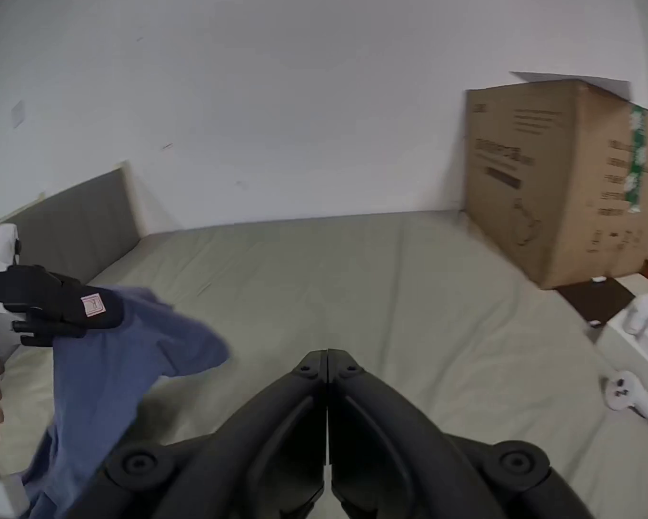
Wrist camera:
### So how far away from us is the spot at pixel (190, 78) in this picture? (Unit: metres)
0.843

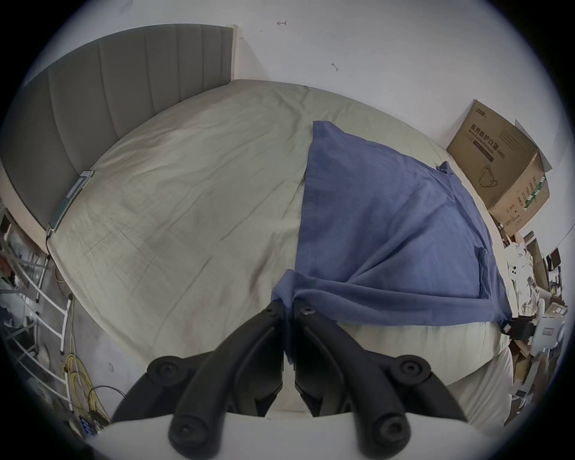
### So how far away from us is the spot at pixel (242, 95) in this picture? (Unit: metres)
0.480

